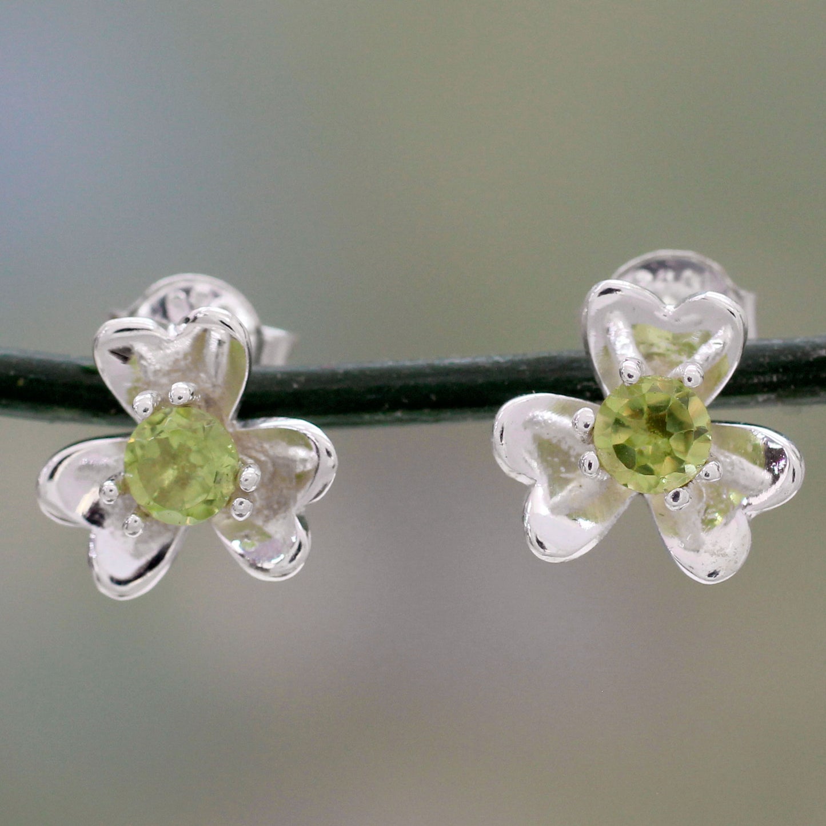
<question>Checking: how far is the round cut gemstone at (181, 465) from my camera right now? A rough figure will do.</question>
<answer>2 inches</answer>
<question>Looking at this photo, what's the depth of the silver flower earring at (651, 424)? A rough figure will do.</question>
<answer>2 inches</answer>
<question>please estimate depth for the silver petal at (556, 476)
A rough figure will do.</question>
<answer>2 inches</answer>
